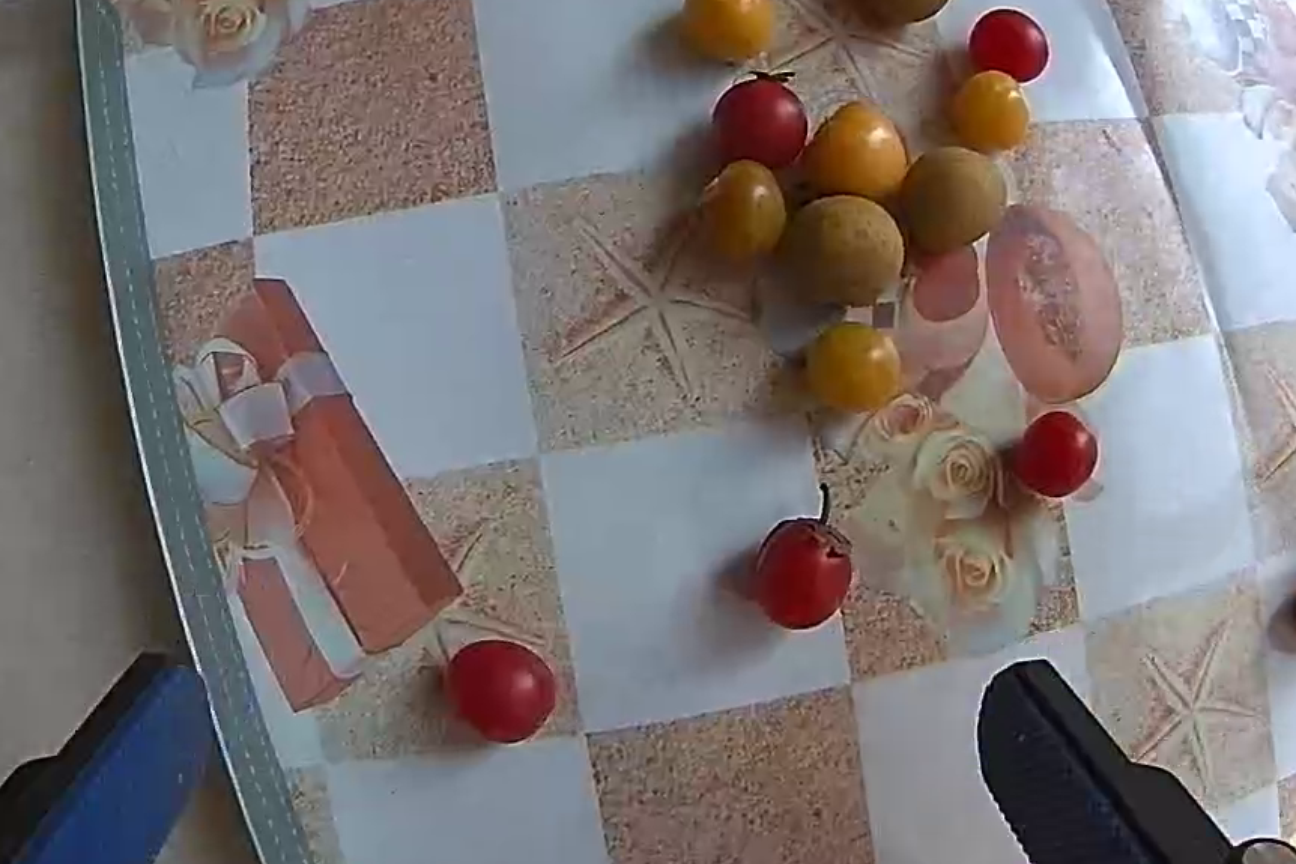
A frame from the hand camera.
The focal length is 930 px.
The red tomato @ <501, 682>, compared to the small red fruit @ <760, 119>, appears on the left side in the image.
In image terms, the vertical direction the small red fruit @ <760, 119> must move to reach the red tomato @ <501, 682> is down.
